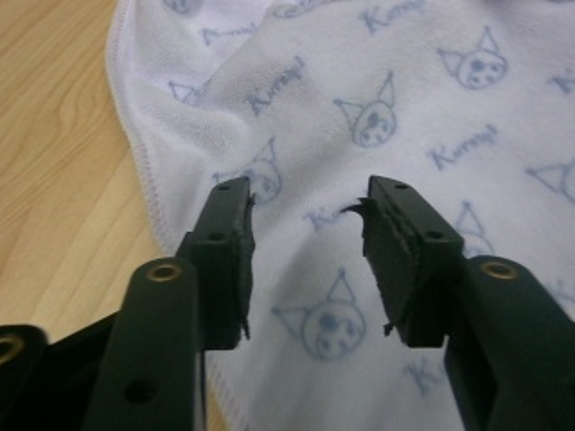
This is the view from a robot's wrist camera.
<question>Which lies at a shorter distance from the camera: point (252, 72) or point (336, 363)?</question>
<answer>point (336, 363)</answer>
<question>From the camera, how far is point (399, 33), in centimeters? Leave out the unit.</question>
<answer>16.4</answer>
<question>Distance of point (347, 166) from the lens, in centimeters? Leave out the unit.</question>
<answer>14.2</answer>
<question>From where this photo was taken, how far away is point (486, 184), in centimeters? Leave out the unit.</question>
<answer>14.0</answer>
<question>Compared with point (338, 372), is point (387, 43) closer to the camera?</question>
<answer>no</answer>
<question>Kindly provide the distance between point (336, 363) and point (338, 372). Use centimeters. Leave out the unit.</question>
<answer>0.2</answer>
<question>If you stretched a string from point (486, 184) straight to point (399, 33), how long would it be, in centimeters? Leave out the unit.</question>
<answer>7.4</answer>
